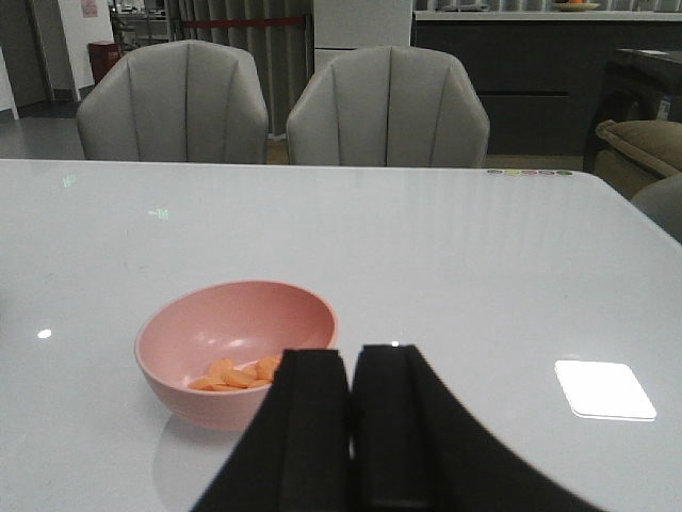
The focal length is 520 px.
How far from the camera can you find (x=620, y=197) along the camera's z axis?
0.758 meters

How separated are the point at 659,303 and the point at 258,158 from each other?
0.957m

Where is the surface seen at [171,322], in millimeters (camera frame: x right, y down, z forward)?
(-123, 58, 387)

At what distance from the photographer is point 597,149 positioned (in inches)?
62.42

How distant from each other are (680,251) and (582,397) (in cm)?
32.6

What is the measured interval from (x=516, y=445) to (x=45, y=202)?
0.690 metres

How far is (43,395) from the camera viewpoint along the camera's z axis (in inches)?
15.13

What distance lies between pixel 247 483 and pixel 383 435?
0.082 feet

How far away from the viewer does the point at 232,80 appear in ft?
4.298

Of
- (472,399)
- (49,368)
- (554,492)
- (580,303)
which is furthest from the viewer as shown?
(580,303)

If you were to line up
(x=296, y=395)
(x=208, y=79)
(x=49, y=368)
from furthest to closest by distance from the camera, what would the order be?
(x=208, y=79) → (x=49, y=368) → (x=296, y=395)

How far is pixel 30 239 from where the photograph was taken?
0.632 metres

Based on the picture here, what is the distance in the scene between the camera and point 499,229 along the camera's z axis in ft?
2.158

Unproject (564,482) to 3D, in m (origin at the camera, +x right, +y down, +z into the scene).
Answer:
(0.135, 0.143, 0.317)

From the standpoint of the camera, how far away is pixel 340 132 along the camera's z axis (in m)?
1.291

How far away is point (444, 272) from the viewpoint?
1.826 ft

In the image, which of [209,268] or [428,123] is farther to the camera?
[428,123]

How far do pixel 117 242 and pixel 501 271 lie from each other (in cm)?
44.1

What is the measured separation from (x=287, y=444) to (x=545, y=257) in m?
0.559

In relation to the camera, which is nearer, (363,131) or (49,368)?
(49,368)

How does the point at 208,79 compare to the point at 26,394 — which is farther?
the point at 208,79

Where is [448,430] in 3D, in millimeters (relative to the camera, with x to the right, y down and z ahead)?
(17, 29, 83)

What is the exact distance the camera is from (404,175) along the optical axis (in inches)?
33.88
